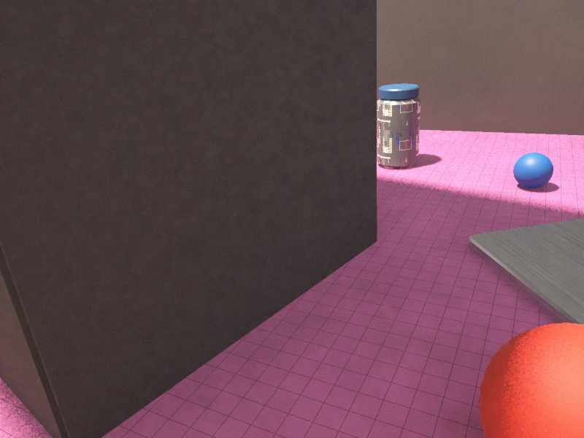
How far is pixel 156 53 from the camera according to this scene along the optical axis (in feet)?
0.779

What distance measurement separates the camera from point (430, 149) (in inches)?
29.55

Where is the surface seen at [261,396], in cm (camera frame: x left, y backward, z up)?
(1.8, -28.0, -10.8)

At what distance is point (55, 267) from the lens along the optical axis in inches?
8.68

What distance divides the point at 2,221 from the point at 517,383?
0.228 meters

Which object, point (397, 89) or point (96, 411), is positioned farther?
point (397, 89)

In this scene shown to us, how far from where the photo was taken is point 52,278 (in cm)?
22.1

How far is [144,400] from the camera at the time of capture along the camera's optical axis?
0.279 meters

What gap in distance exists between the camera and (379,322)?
1.113 ft

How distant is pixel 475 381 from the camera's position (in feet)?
0.915

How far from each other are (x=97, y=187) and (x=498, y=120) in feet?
2.479

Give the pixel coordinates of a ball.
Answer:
(533,170)

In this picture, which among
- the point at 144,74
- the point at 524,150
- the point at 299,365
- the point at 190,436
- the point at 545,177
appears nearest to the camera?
the point at 144,74

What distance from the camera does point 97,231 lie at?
233mm

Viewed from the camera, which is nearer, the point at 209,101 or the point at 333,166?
the point at 209,101

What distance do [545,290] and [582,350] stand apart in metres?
0.167

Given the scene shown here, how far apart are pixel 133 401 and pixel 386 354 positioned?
0.526ft

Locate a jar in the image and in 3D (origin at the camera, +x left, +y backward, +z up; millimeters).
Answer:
[398, 125], at (-146, -637, 128)

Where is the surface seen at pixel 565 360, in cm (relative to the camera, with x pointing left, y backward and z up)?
(-11.0, -18.7, -5.7)
